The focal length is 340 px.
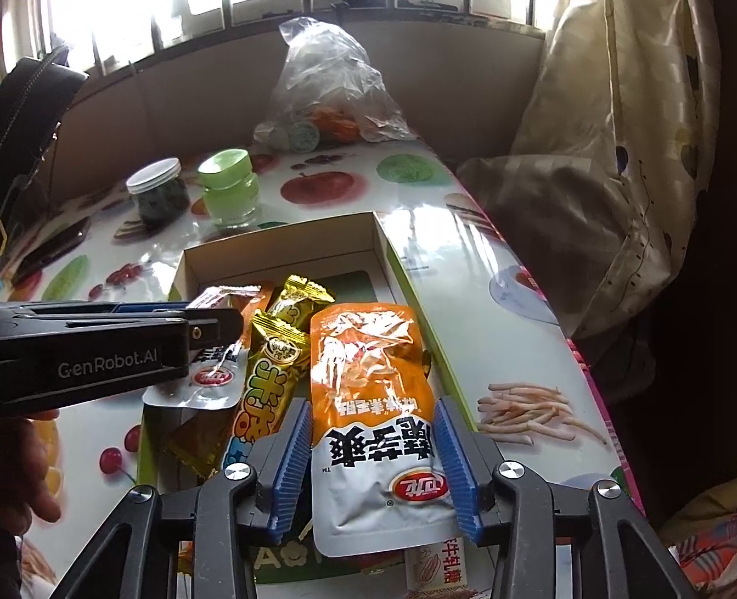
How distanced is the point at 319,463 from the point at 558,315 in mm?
493

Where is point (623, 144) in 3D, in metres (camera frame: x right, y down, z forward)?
(0.365, -0.230, 0.346)

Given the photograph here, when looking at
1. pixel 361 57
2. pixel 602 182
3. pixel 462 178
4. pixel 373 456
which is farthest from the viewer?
pixel 462 178

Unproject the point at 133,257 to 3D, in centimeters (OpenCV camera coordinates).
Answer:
(-24.9, -4.8, 29.4)

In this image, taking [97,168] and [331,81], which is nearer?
[331,81]

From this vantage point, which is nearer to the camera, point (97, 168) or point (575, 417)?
point (575, 417)

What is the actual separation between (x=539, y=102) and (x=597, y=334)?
428 millimetres

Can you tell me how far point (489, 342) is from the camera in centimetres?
19.4

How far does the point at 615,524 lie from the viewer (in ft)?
0.157

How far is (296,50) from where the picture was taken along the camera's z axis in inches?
13.87

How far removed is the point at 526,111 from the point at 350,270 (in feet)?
1.738

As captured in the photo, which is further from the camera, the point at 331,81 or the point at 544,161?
the point at 544,161

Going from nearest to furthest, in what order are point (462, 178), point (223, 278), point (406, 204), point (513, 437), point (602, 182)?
point (513, 437) → point (223, 278) → point (406, 204) → point (602, 182) → point (462, 178)

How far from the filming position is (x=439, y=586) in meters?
0.089

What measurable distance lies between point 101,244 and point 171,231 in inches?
4.89

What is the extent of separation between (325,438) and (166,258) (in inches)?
10.32

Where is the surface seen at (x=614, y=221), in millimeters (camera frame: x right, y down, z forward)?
(390, -130, 425)

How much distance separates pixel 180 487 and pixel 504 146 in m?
0.714

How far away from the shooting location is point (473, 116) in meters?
0.555

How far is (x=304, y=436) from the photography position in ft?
0.351

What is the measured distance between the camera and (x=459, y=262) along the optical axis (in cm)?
24.9

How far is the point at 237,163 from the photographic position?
0.283 meters

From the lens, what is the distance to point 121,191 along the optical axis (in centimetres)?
45.6
